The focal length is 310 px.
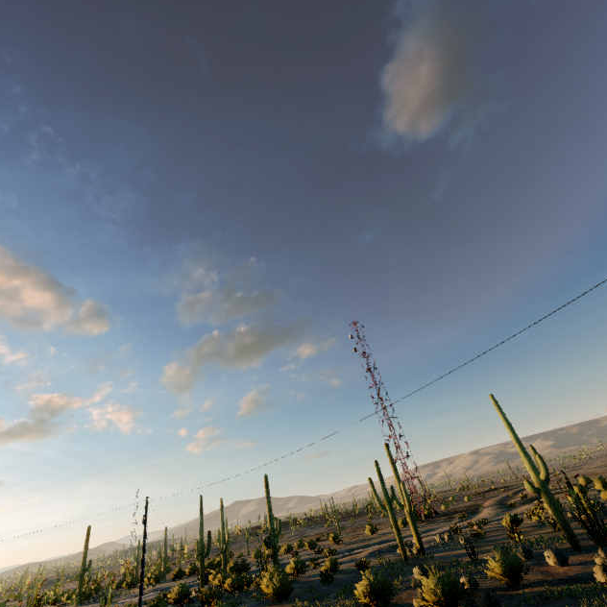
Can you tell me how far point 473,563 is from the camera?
22.3 meters

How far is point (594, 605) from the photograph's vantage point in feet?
36.6

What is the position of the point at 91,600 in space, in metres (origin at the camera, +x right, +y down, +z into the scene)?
(-34.44, 48.96, 49.38)

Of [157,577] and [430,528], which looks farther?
[157,577]

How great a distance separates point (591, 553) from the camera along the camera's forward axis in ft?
61.8

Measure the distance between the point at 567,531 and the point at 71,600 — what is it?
6986 centimetres

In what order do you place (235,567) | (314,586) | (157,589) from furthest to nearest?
1. (157,589)
2. (235,567)
3. (314,586)

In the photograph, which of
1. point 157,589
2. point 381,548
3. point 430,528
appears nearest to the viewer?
point 381,548

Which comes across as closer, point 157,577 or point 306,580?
point 306,580

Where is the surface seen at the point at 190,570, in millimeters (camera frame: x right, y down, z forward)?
(-20557, 49439, 55355)

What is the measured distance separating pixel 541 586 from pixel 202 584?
31.6m

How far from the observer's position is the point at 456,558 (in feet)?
76.0

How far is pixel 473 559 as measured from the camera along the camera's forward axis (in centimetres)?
2232

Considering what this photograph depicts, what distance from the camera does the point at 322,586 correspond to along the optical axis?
2486 centimetres

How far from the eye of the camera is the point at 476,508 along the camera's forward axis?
69826 millimetres

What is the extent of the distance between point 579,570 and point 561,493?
67.5 meters

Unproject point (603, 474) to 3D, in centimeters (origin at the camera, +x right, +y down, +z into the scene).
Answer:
(7791, 4545, 7880)

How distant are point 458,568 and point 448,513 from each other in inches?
2543

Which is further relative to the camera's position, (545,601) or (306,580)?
(306,580)

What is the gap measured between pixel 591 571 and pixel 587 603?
249 inches

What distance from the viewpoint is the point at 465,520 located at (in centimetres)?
5532

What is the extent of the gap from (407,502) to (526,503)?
172 ft

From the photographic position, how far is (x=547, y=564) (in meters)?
18.6
